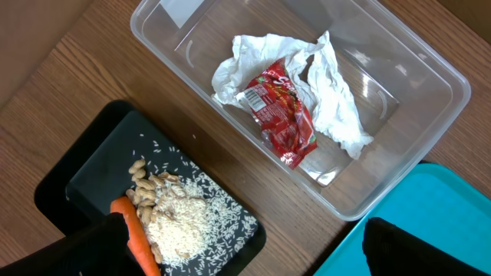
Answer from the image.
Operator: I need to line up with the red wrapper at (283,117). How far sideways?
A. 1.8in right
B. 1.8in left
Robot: A. 1.8in right
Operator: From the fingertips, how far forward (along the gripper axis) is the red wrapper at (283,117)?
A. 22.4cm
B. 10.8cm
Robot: A. 22.4cm
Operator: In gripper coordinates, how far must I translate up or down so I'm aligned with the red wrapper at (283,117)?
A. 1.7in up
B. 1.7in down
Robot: B. 1.7in down
